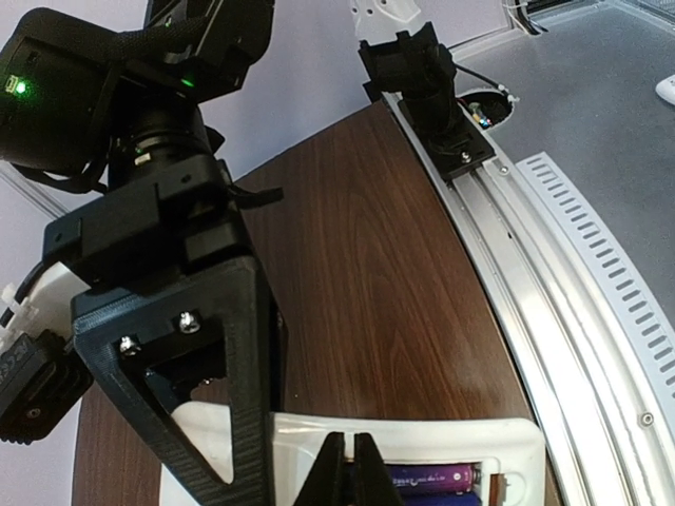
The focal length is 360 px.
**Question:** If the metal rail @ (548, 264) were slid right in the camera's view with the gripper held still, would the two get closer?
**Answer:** no

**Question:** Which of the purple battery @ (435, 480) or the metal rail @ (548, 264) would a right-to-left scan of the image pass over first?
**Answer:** the metal rail

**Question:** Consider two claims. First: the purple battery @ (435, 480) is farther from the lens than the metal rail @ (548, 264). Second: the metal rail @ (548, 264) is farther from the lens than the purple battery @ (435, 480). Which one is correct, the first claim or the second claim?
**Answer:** the second claim

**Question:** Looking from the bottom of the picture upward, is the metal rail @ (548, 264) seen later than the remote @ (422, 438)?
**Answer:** yes

